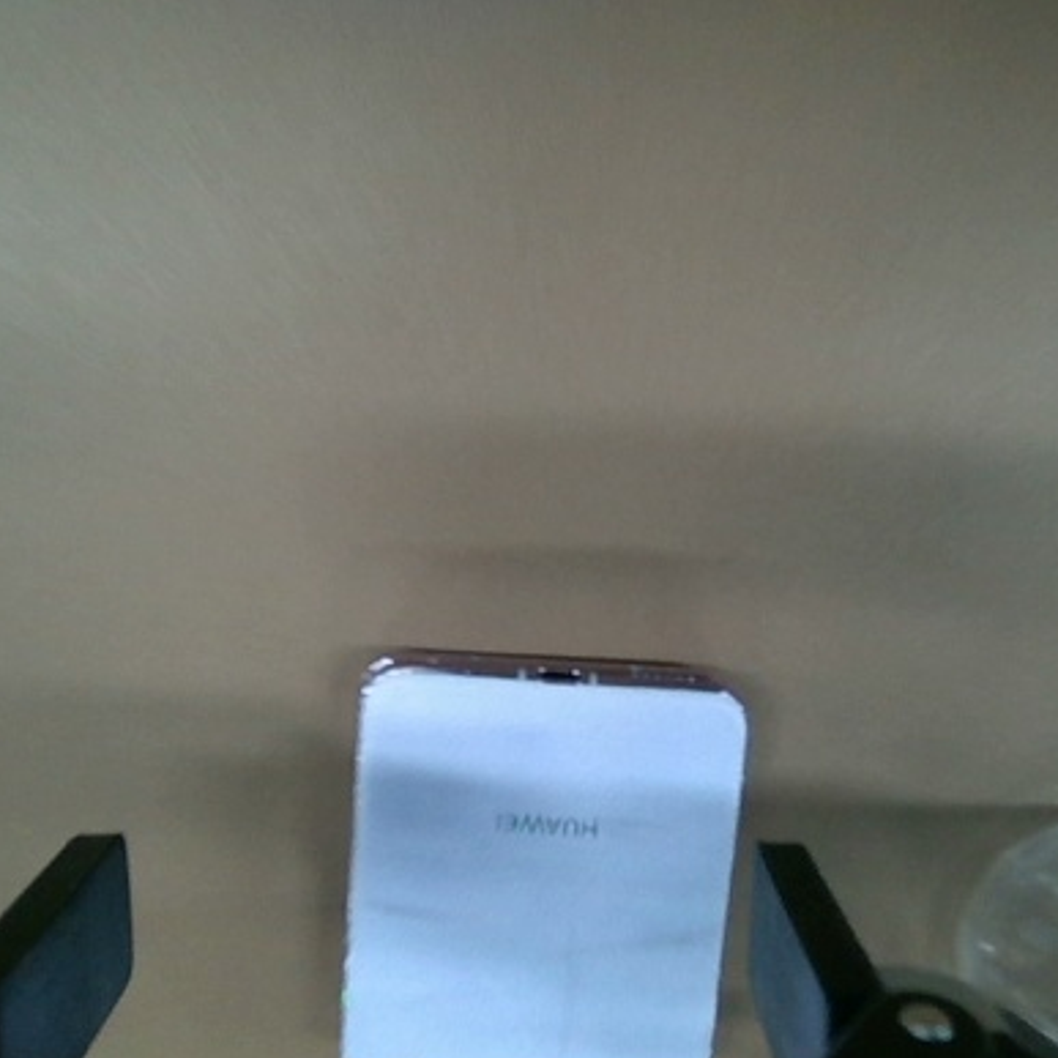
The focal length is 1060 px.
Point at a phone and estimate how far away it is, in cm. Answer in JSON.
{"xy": [548, 799], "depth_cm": 20.3}
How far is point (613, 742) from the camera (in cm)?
20.3
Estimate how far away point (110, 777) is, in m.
0.21
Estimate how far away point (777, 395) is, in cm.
21.1
